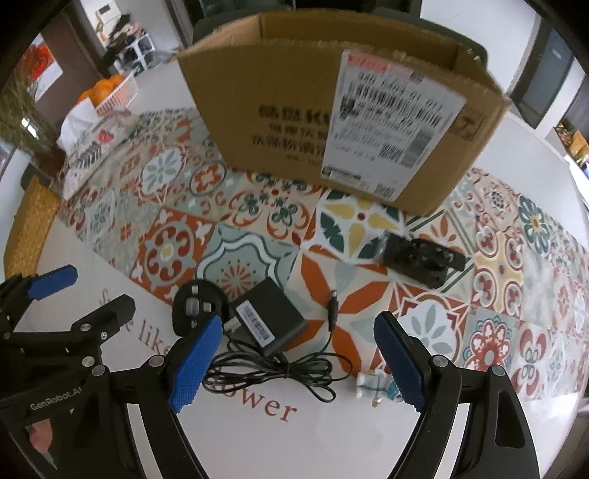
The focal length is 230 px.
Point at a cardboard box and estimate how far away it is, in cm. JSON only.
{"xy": [262, 77], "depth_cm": 11.8}
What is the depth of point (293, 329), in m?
0.161
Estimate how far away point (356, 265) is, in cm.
20.3
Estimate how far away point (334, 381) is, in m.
0.172
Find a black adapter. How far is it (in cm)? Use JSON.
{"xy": [271, 320], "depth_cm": 16.3}
